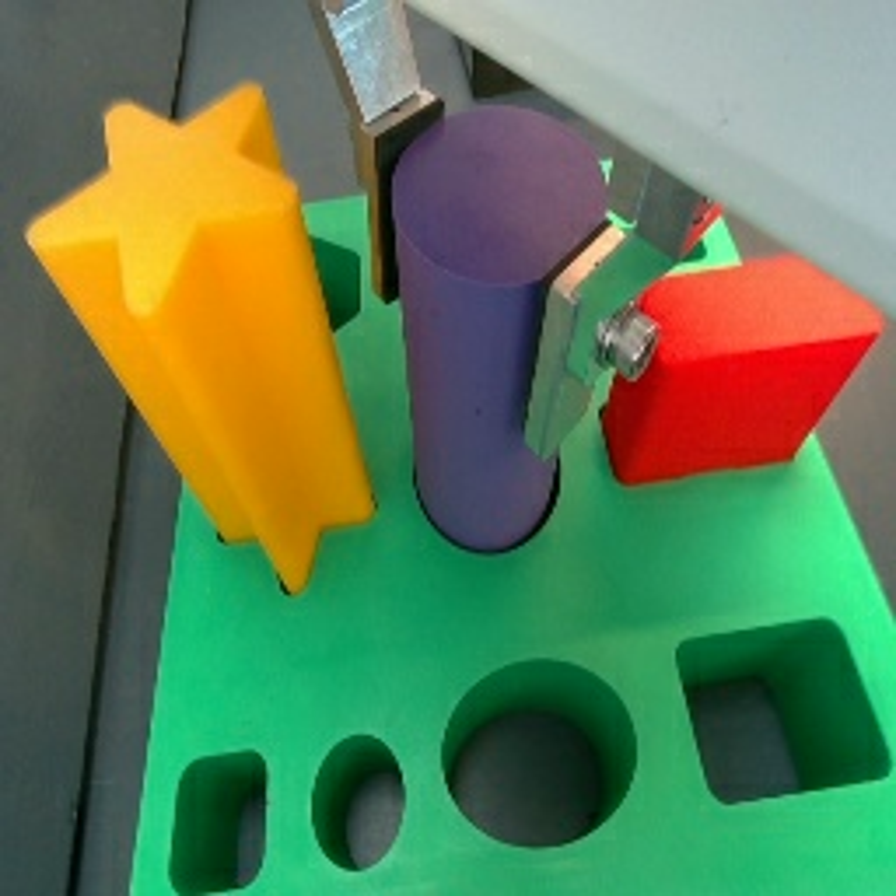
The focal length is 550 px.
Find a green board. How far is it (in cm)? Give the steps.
Location: (404, 642)
Edge pixels: (169, 596), (880, 596)
Span in the image = 880 − 169 = 711 px
True span ≈ 22.6 cm
Depth = focal length × true span / span in the image = 550 × 22.6 / 711 = 17.5 cm
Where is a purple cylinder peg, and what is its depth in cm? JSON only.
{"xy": [491, 201], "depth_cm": 12.8}
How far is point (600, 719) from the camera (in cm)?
18.0
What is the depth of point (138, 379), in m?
0.132
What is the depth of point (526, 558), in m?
0.181
